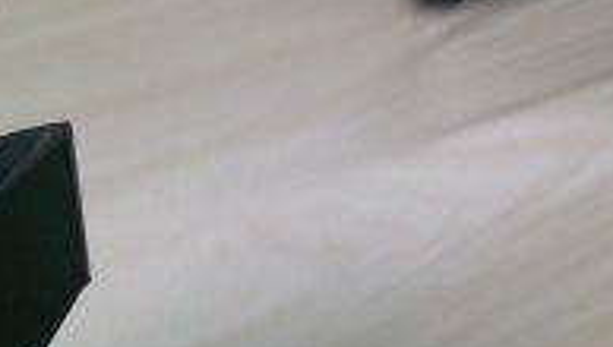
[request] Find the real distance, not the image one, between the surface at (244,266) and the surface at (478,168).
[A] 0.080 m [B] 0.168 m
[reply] [A] 0.080 m
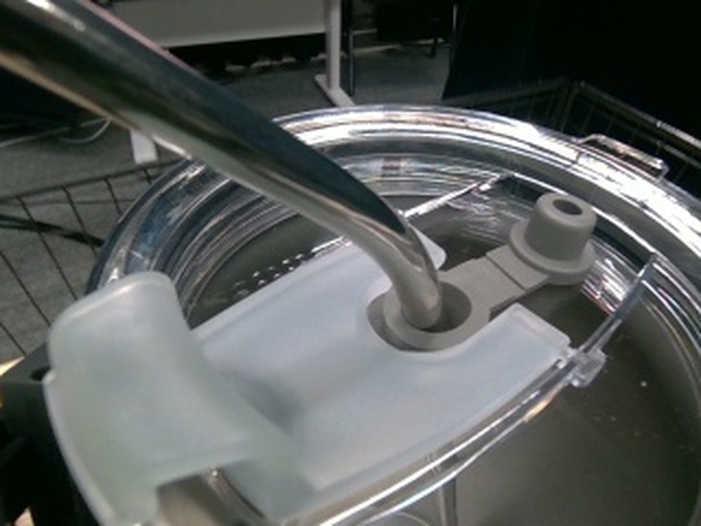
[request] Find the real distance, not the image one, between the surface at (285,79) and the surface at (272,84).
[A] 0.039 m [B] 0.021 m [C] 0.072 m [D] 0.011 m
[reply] [C] 0.072 m
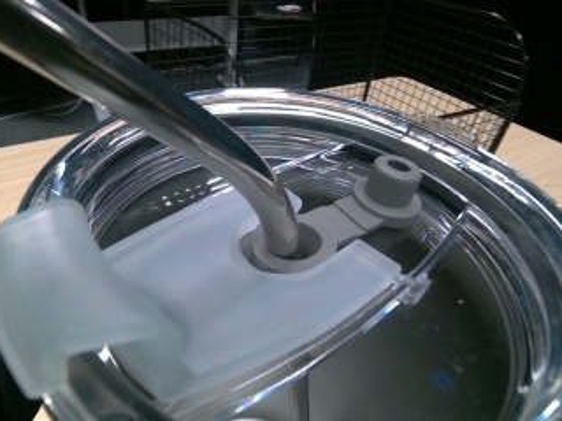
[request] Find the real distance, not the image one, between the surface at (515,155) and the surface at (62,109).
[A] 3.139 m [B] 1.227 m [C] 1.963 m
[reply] [C] 1.963 m
